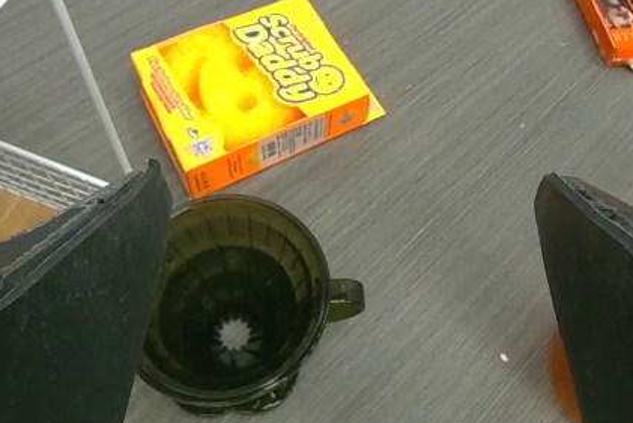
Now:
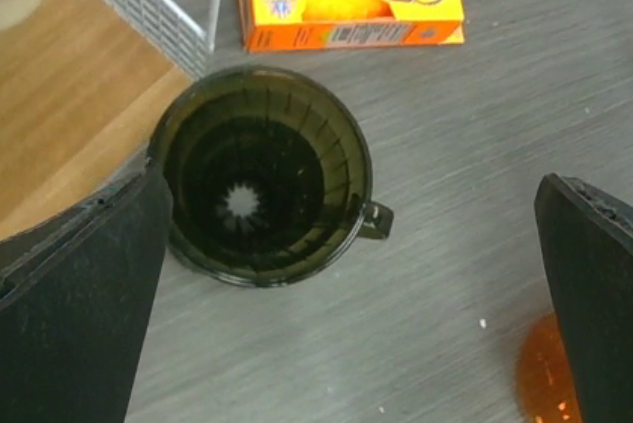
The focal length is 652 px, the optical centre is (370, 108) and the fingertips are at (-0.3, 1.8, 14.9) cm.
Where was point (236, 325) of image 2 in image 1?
out of view
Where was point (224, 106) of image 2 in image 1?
[175, 251]
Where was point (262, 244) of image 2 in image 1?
[259, 364]
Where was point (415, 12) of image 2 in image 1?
[324, 104]
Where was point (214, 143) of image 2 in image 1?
[181, 290]
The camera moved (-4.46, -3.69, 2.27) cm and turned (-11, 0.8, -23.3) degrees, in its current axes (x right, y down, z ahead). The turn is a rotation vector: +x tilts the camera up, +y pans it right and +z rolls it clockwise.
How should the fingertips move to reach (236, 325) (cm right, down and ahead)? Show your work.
In image 1: out of view, so can't triangulate
Depth by eye ≈ 35.8 cm
Right of the camera = (x - centre x) × depth / focal length = (236 - 370) × 35.8 / 652 = -7.4 cm
Down from the camera = (y - centre y) × depth / focal length = (325 - 108) × 35.8 / 652 = 11.9 cm
Offset = (right, down, depth) - fingertips = (-7.4, 11.9, 35.8) - (-0.3, 1.8, 14.9) = (-7.1, 10.1, 20.9) cm
Would closing now pinch that exact spot? no
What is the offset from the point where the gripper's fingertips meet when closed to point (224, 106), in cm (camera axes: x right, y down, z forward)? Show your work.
In image 1: (175, 251)
Lens distortion: small
With the camera's turn undone = (175, 251) rotated by (11, -0.8, 23.3) degrees = (152, 38)
Shift in x = 152 - 224 = -72 px
Pixels from centre = 152 - 370 = -218 px
Depth = (focal length × move right - pixels from centre × move ahead) / shift = (652 × (-4.46) - (-218) × 2.27) / (-72) = (-2907.92 - (-494.86)) / (-72) = -2413.06 / (-72) = 33.5 cm
Right of the camera = (x - centre x) × depth / focal length = (224 - 370) × 33.5 / 652 = -7.5 cm
Down from the camera = (y - centre y) × depth / focal length = (106 - 108) × 33.5 / 652 = -0.1 cm
Offset = (right, down, depth) - fingertips = (-7.5, -0.1, 33.5) - (-0.3, 1.8, 14.9) = (-7.2, -1.9, 18.6) cm
Would closing now pinch that exact spot? no
